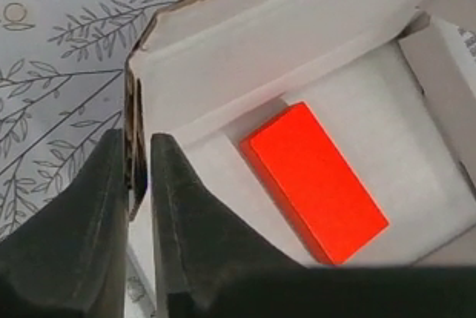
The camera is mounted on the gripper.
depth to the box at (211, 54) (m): 0.15
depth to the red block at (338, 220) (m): 0.22
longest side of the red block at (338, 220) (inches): 2
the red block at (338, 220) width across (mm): 26
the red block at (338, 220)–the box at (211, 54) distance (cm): 10
